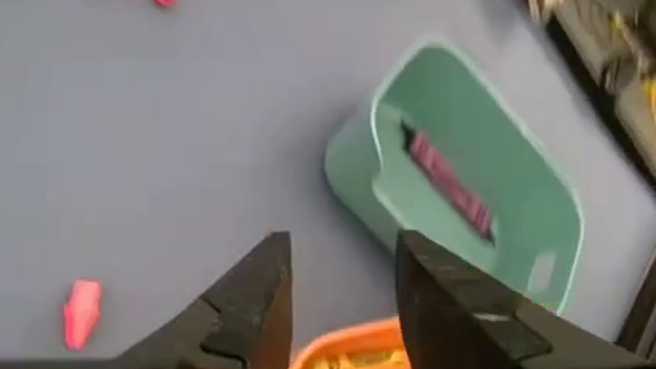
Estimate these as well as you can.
> I'd like to know the distance between the surface at (275,248) and the teal tray @ (541,227). [metres]
0.286
> I'd like to know the distance between the surface at (616,355) and the surface at (602,21). [metres]
3.450
> I'd like to know the distance between the surface at (305,341) and the surface at (465,203). [metres]
0.149
> I'd like to know the distance between the surface at (629,184) and the surface at (353,309). [metres]
0.352
> From the viewpoint of this shot, is the surface at (616,355) under 0.035 m away? (yes/no)
no
> Taking 0.7 m as the threshold, is the teal tray @ (541,227) beyond it from the camera? (yes/no)
no
> which one closer to camera, the surface at (305,341) or the surface at (465,203)?
surface at (305,341)
